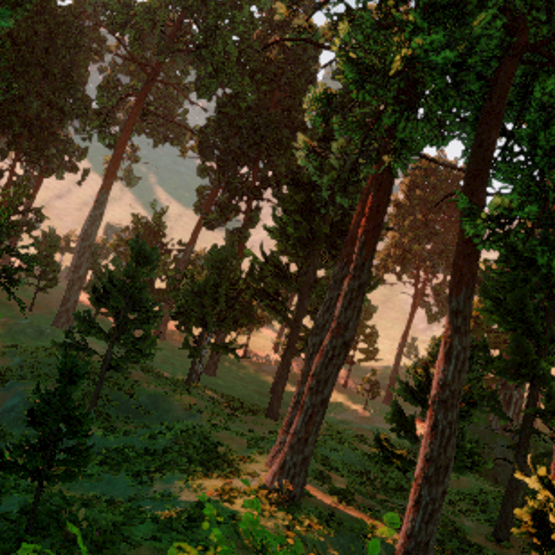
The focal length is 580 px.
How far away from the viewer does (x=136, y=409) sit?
2900 centimetres

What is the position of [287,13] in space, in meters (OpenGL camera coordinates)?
(0.26, 9.50, -20.22)

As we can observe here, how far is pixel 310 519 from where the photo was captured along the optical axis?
16.7 m

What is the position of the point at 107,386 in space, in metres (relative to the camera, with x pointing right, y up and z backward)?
(-9.29, -5.78, -30.43)

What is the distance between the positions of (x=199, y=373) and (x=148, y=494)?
21.3 metres

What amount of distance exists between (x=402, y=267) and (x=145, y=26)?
102 feet

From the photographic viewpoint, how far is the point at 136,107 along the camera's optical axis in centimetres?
4207

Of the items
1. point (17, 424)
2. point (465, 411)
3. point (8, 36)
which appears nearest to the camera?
point (465, 411)

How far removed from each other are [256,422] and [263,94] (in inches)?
1066

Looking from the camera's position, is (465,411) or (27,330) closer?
(465,411)

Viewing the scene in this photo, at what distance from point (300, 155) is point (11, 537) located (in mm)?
13022

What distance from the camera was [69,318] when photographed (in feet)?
133

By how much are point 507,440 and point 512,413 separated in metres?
1.61

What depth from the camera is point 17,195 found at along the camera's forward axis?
4644 centimetres

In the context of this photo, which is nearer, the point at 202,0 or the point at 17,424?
the point at 17,424

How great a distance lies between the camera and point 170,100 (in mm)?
60980

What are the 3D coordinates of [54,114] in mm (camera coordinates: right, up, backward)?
(-18006, 13132, -43071)

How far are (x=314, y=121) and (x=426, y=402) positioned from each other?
9305 mm

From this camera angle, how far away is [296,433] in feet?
58.4

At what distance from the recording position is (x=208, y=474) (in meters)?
20.0

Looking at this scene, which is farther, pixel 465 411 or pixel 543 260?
pixel 465 411

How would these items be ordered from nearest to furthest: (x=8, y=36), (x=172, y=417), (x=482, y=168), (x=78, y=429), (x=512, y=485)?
1. (x=78, y=429)
2. (x=482, y=168)
3. (x=512, y=485)
4. (x=172, y=417)
5. (x=8, y=36)

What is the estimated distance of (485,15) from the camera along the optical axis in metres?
12.7
